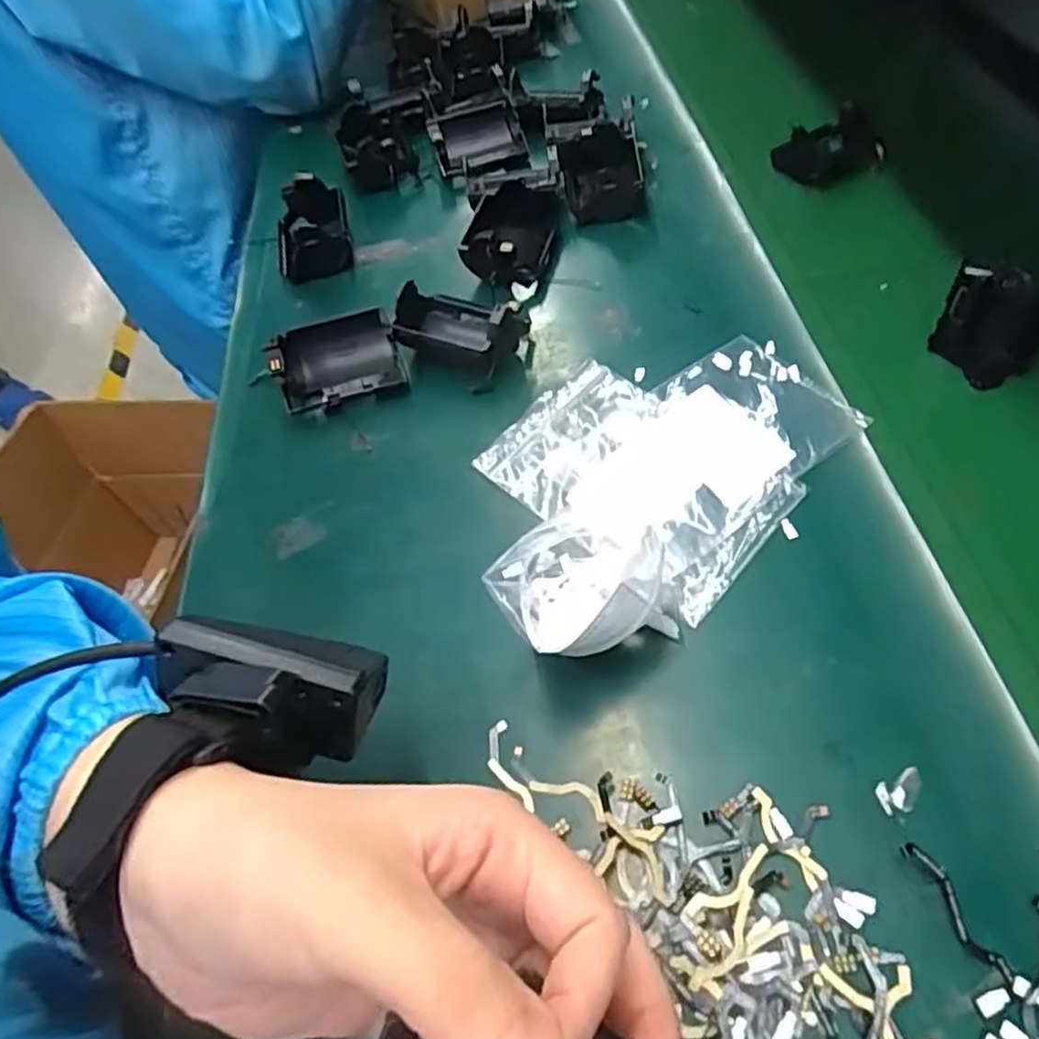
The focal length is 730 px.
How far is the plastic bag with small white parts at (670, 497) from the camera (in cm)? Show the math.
Endpoints: (771, 351), (526, 643)
Real span ≈ 19.3 cm
Apparent span = √((771 − 526)² + (643 − 351)²) = 381 px
Depth = focal length × real span ÷ apparent span = 730 × 19.3 ÷ 381 = 37.0 cm
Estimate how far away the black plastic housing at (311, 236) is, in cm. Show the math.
Endpoints: (310, 174), (310, 282)
Real span ≈ 7.7 cm
Apparent span = 282 − 174 = 108 px
Depth = focal length × real span ÷ apparent span = 730 × 7.7 ÷ 108 = 52.0 cm
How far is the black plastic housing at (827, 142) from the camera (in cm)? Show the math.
Endpoints: (776, 173), (874, 128)
Real span ≈ 8.2 cm
Apparent span = √((874 − 776)² + (173 − 128)²) = 108 px
Depth = focal length × real span ÷ apparent span = 730 × 8.2 ÷ 108 = 55.4 cm
